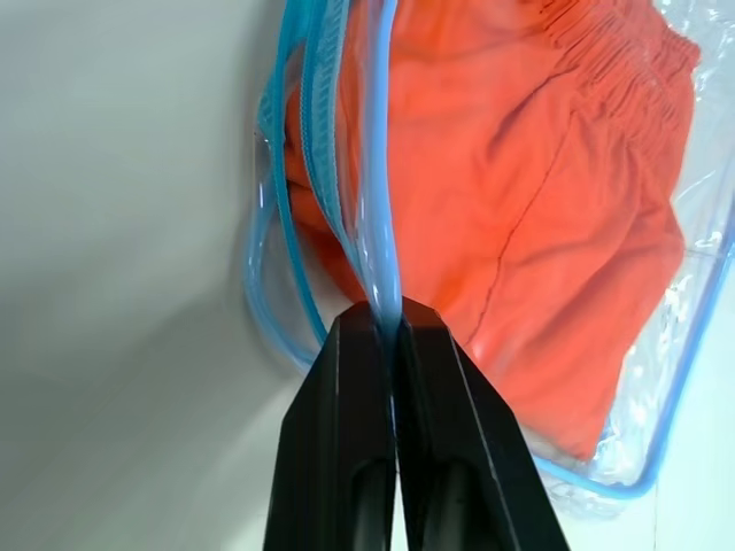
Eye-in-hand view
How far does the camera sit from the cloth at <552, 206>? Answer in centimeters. 17.8 centimetres
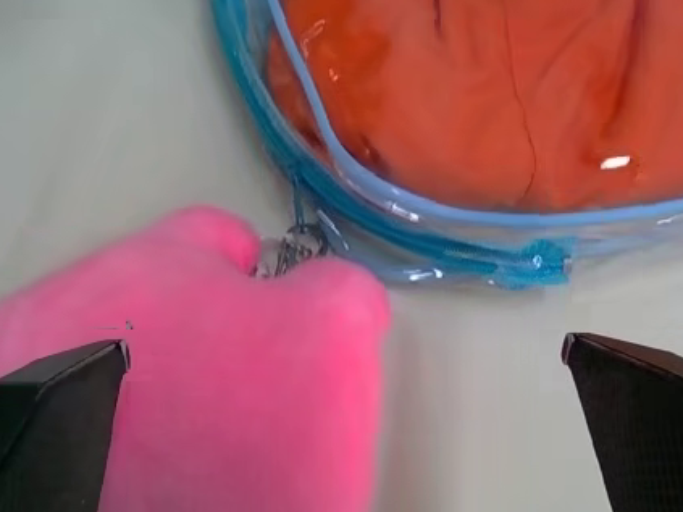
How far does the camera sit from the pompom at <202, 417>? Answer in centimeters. 13.0 centimetres
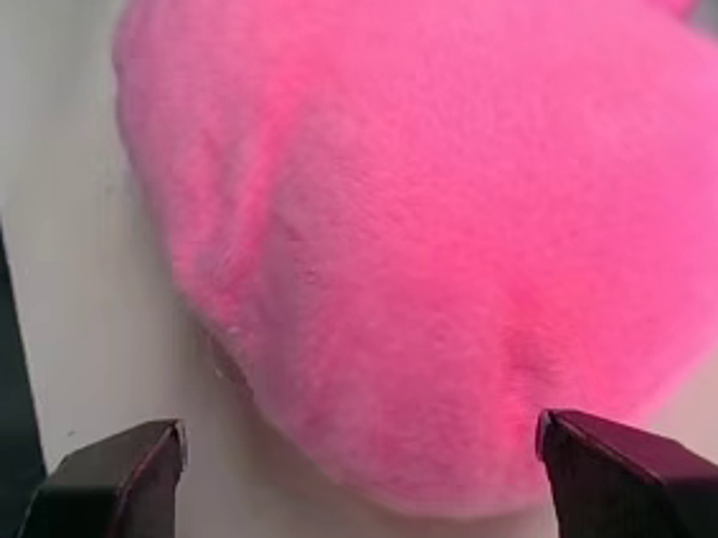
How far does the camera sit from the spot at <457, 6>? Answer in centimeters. 11.8 centimetres
